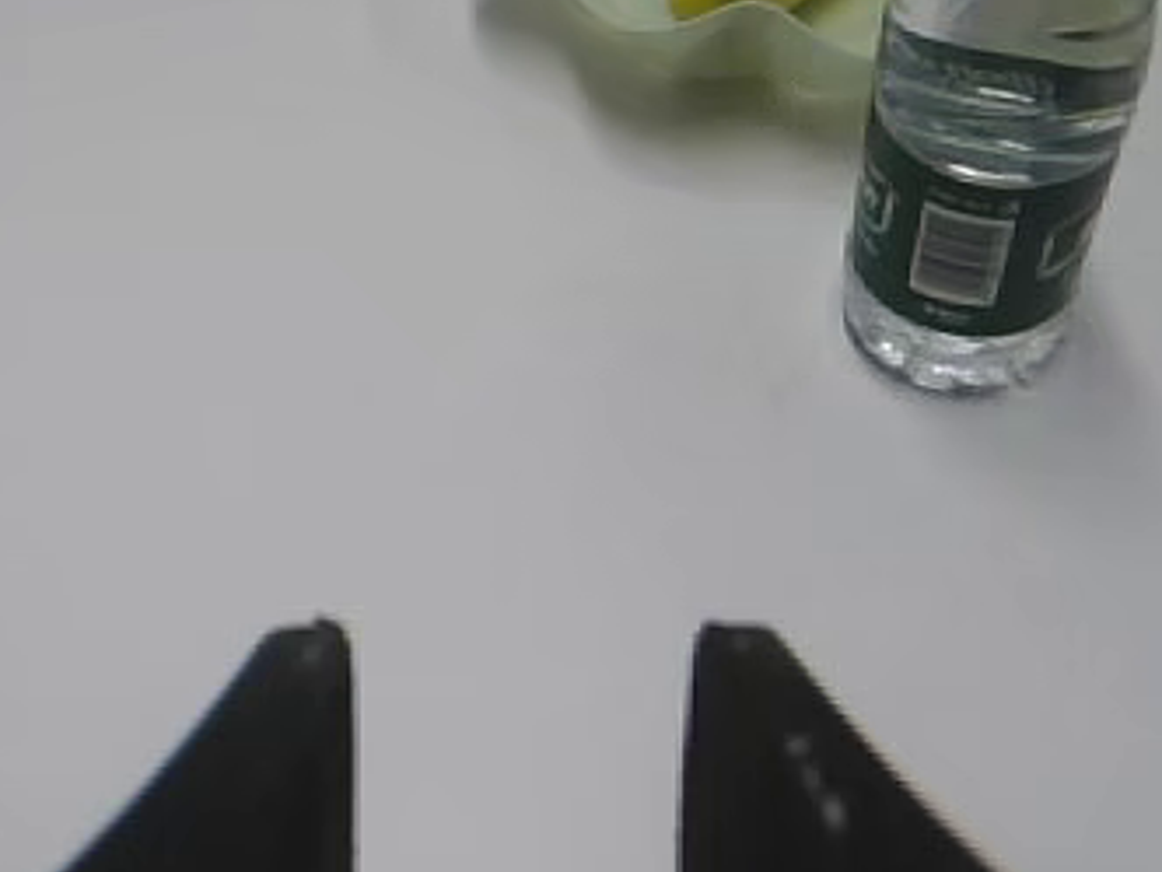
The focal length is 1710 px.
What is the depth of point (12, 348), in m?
0.472
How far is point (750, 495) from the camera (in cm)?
42.7
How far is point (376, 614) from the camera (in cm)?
40.8
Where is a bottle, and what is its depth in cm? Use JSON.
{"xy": [1016, 36], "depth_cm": 36.5}
